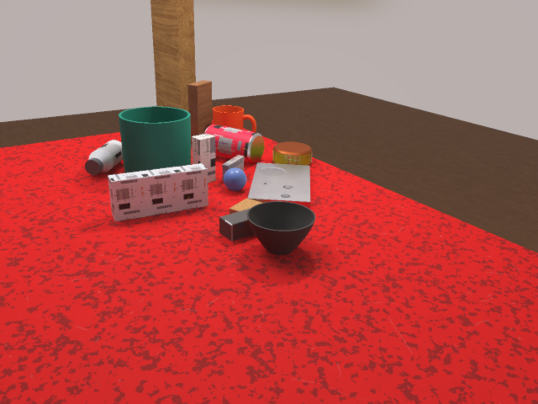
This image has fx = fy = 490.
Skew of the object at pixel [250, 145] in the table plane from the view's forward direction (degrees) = 60
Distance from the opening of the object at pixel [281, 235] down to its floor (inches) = 2
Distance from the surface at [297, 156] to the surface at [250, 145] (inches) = 4
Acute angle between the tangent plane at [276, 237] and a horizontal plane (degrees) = 67
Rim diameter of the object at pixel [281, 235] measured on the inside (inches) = 4
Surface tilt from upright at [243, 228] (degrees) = 0
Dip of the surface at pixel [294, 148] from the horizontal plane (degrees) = 1
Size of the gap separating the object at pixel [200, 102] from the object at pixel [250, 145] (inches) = 2
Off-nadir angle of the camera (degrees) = 66
